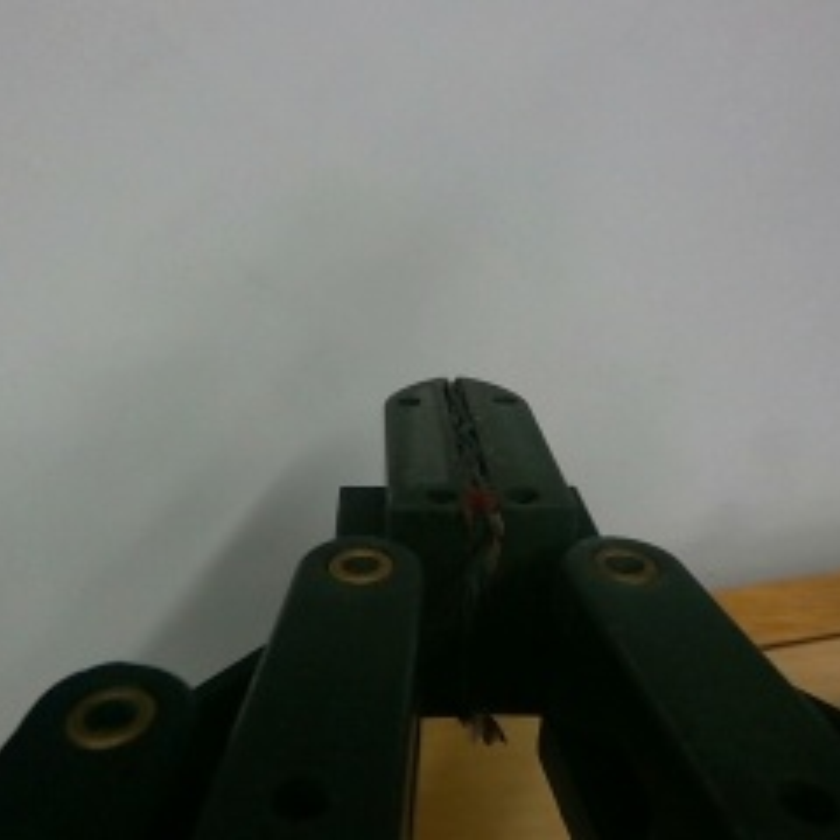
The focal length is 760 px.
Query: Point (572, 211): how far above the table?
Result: 0.0cm
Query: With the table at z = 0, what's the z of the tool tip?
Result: 2.8cm
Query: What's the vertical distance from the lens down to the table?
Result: 13.3cm
